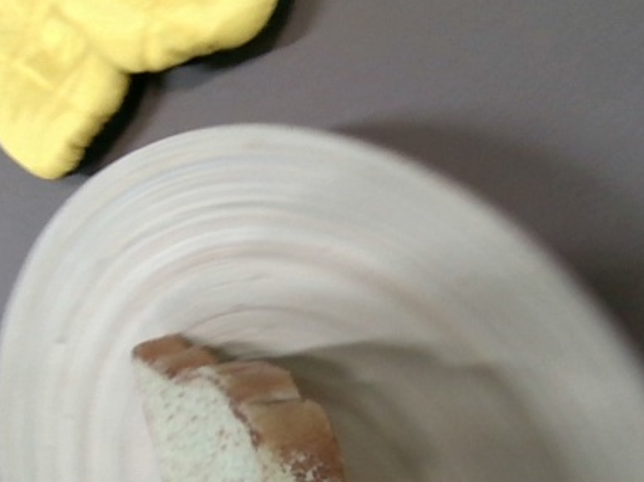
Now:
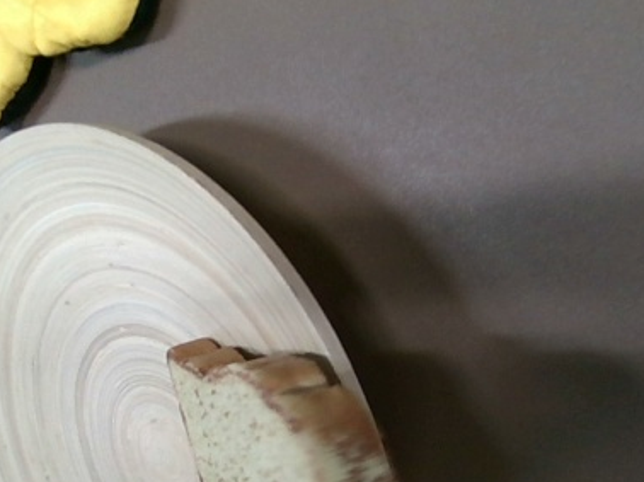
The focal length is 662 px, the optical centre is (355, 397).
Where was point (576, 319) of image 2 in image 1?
out of view
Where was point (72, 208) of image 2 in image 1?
[193, 241]
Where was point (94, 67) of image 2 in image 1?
[200, 87]
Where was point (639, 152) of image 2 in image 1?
out of view
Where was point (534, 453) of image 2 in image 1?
out of view
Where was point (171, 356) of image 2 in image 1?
moved
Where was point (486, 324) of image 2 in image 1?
out of view
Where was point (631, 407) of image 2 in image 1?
out of view
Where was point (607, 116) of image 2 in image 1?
out of view
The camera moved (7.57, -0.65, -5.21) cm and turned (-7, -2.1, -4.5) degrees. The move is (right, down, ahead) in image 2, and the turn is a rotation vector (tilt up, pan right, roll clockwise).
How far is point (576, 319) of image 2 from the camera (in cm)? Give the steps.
Match in image 1: out of view, so can't triangulate
Depth ≈ 19.9 cm
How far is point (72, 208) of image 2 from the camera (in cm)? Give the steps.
Match in image 1: (193, 241)
Lens distortion: small
Corrected for the turn = (193, 241) rotated by (7, 2.1, 4.5) degrees = (229, 143)
Shift in x = 229 − 72 = 157 px
Pixels from centre = 229 − 355 = -126 px
Depth = (focal length × move right − pixels from centre × move ahead) ÷ shift = (662 × 7.57 − (-126) × (-5.21)) ÷ 157 = (5011.34 − 656.46) ÷ 157 = 4354.88 ÷ 157 = 27.7 cm
